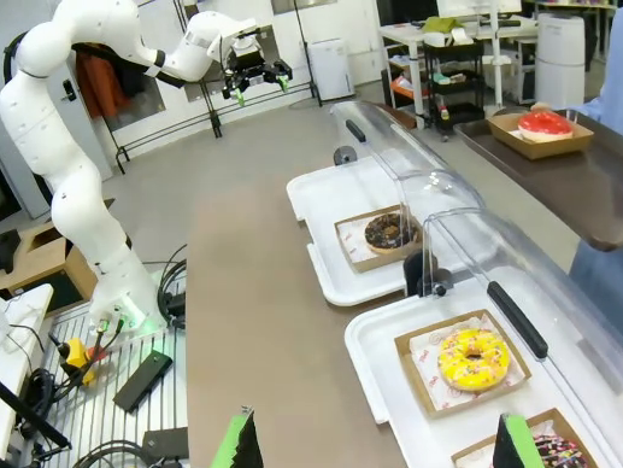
If this photo were flipped left to right, which half would the box located at (x=465, y=398) appear in, right or left?
=> left
From the viewpoint of someone looking back toward the camera, is the box located at (x=465, y=398) on their left or right?
=> left
Which way should the camera pan to bring the yellow donut located at (x=474, y=361) to the middle of the frame: left or right?
=> right
